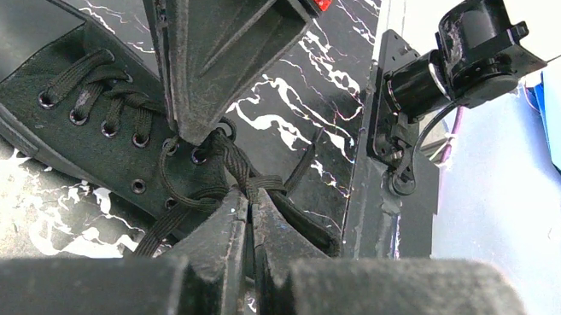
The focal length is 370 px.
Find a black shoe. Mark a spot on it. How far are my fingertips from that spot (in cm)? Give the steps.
Where the fingertips would meet: pixel (248, 195), depth ≈ 14.9 cm
Black shoe: pixel (63, 90), depth ≈ 18.4 cm
Ahead = object depth − fingertip depth = 18.4 − 14.9 = 3.5 cm
Right of the fingertips ≈ -9.4 cm
Down from the fingertips ≈ -4.8 cm
Total distance = √(ahead² + right² + down²) = √(3.5² + (-9.4)² + (-4.8)²) = 11.1 cm
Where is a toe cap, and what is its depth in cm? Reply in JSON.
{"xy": [13, 20], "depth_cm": 18.3}
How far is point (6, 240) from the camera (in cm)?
19.1
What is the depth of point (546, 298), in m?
0.49
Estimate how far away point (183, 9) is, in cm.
13.9
